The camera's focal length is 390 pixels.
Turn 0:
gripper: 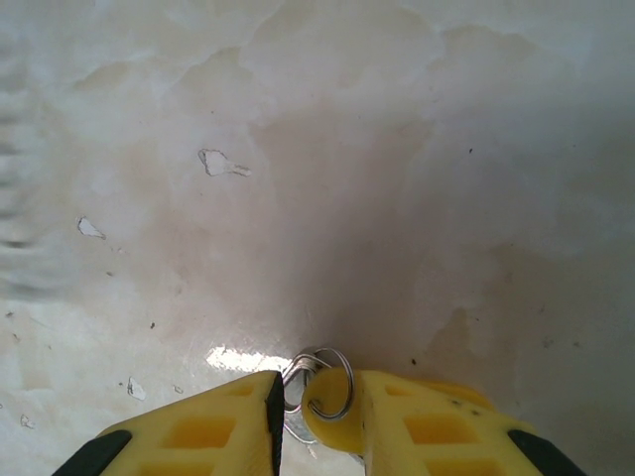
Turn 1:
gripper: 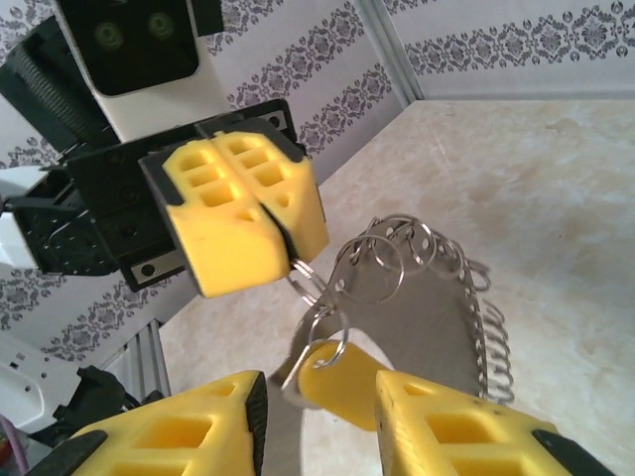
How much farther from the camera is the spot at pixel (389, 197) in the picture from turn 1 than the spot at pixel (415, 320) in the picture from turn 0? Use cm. 53.1 centimetres.
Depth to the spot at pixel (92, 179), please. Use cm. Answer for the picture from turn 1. 15.0 centimetres.
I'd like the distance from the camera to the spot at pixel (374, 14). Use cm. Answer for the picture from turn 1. 77.3 centimetres.
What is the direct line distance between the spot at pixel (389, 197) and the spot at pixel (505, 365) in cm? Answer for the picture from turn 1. 34.2 centimetres.
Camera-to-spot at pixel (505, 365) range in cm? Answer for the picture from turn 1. 33.8 centimetres.
